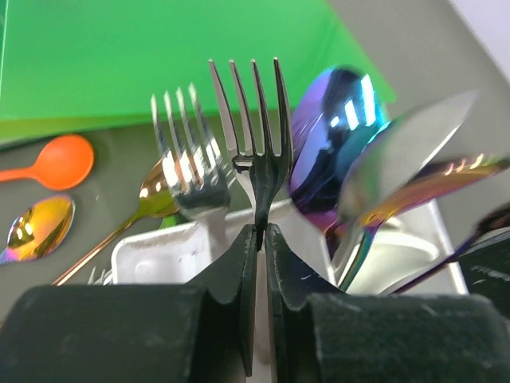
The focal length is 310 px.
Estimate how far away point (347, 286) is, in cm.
14.2
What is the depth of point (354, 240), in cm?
12.8
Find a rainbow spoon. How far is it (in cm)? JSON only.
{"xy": [36, 227], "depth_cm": 20.6}
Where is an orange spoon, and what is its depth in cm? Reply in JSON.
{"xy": [56, 162], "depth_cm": 22.7}
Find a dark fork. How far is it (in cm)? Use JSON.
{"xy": [271, 170], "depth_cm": 13.2}
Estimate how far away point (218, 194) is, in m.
0.155
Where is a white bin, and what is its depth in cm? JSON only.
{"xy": [159, 251], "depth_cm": 17.9}
